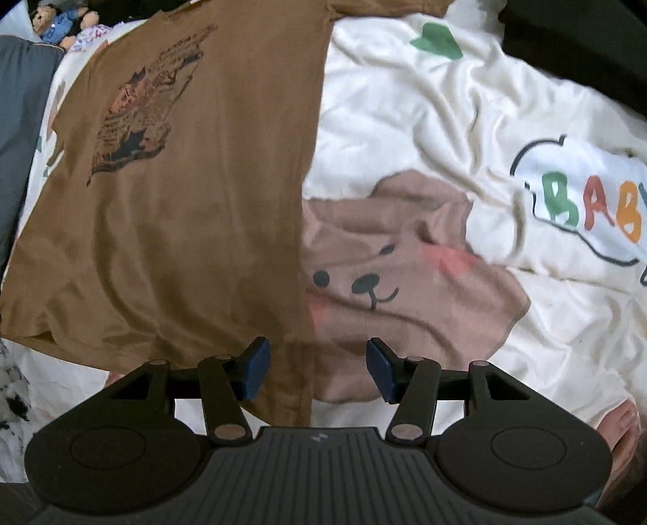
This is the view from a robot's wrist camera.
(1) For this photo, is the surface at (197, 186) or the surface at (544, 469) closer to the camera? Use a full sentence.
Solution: Between the surface at (197, 186) and the surface at (544, 469), the lens is nearest to the surface at (544, 469).
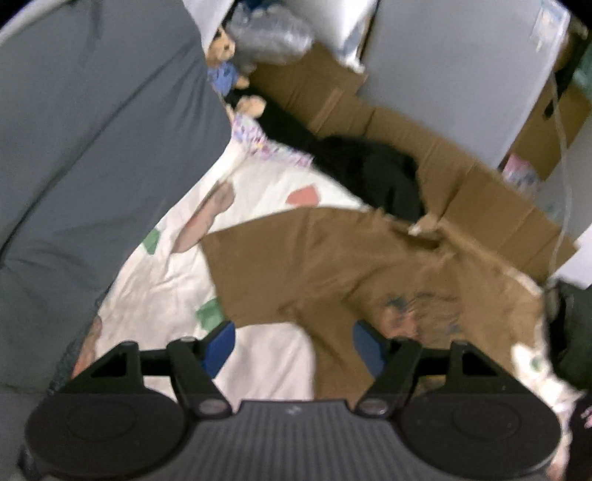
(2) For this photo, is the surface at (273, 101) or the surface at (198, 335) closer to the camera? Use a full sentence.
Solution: Between the surface at (273, 101) and the surface at (198, 335), the lens is nearest to the surface at (198, 335).
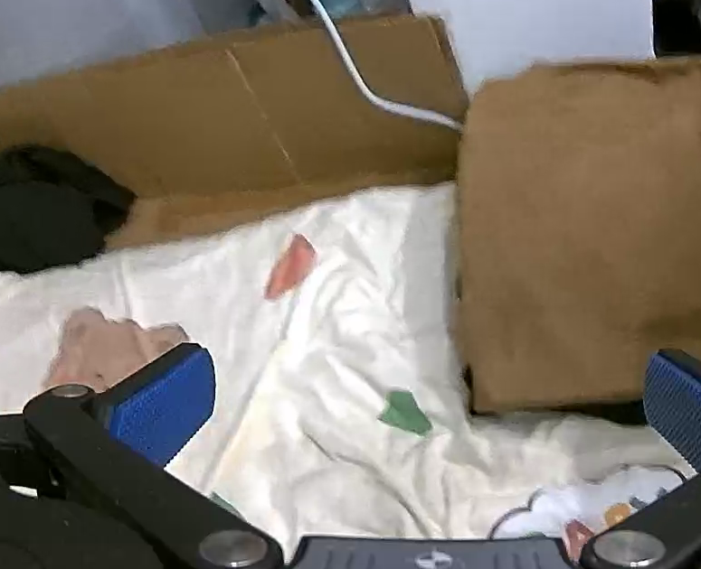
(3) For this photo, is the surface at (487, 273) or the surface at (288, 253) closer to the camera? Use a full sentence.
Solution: Between the surface at (487, 273) and the surface at (288, 253), the lens is nearest to the surface at (487, 273).
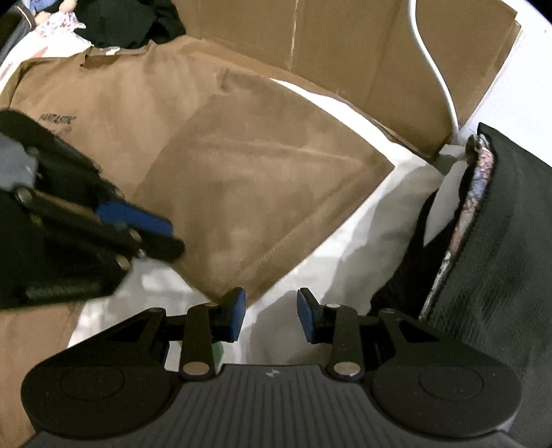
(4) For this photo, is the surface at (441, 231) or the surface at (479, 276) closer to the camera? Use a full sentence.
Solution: Between the surface at (441, 231) and the surface at (479, 276), the lens is nearest to the surface at (479, 276).
